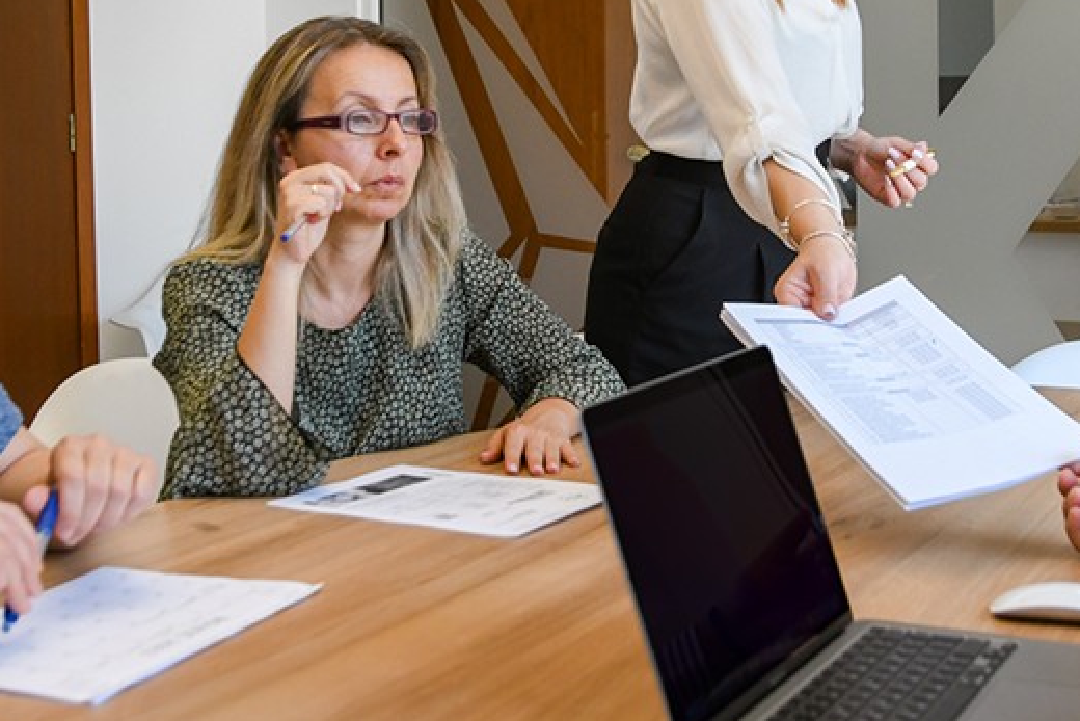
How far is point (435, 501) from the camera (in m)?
1.90
